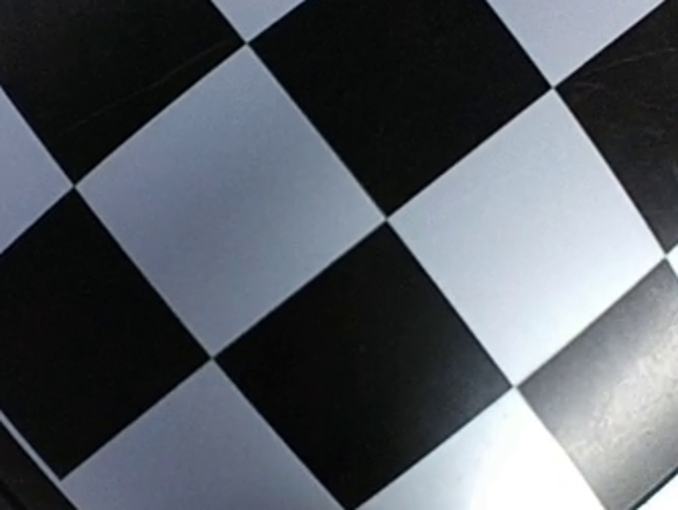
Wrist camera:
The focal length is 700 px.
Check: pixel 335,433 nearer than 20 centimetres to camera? yes
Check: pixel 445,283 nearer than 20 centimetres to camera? yes
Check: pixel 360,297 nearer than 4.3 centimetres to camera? no
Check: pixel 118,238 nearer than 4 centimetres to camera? no
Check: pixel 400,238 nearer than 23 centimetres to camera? yes
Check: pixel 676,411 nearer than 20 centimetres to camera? yes
